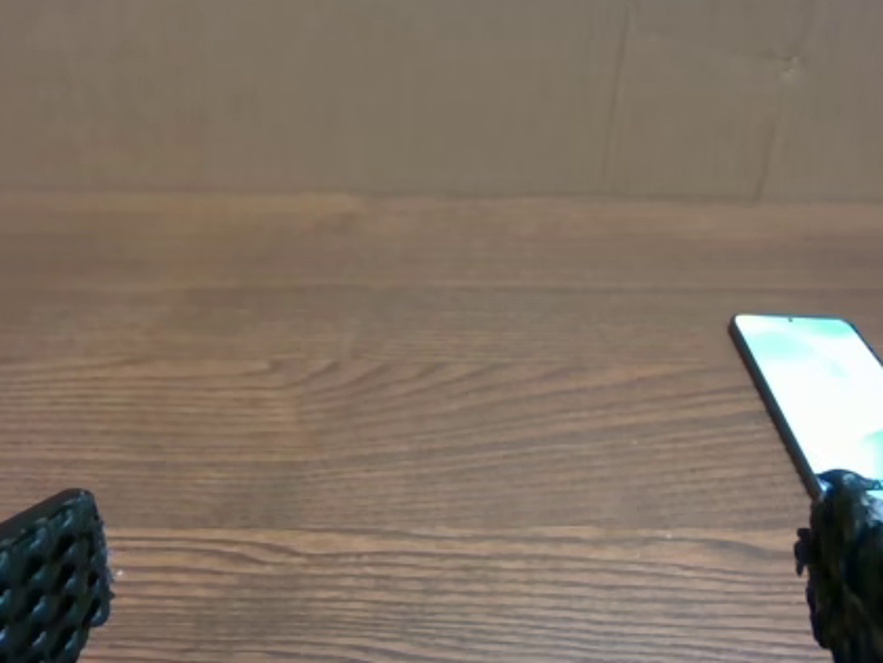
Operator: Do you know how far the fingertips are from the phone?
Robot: 33.4 cm
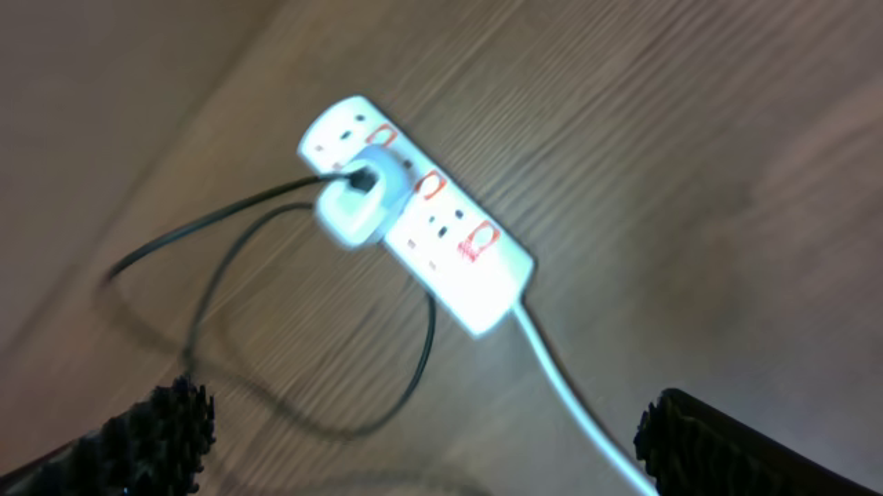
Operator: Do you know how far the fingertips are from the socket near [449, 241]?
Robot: 22.4 cm
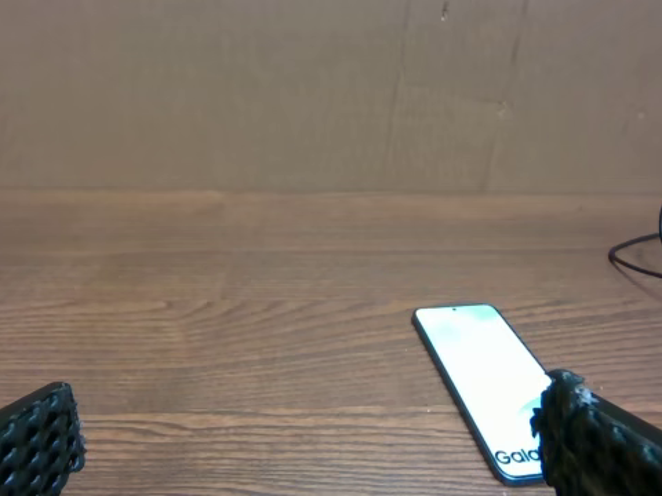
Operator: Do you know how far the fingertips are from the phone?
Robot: 28.0 cm
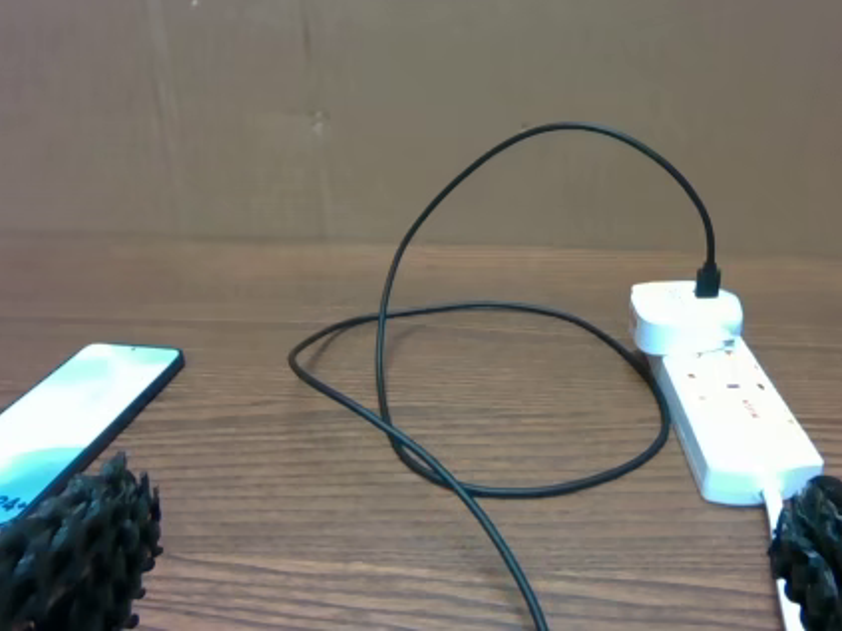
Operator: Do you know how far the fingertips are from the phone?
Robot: 37.0 cm
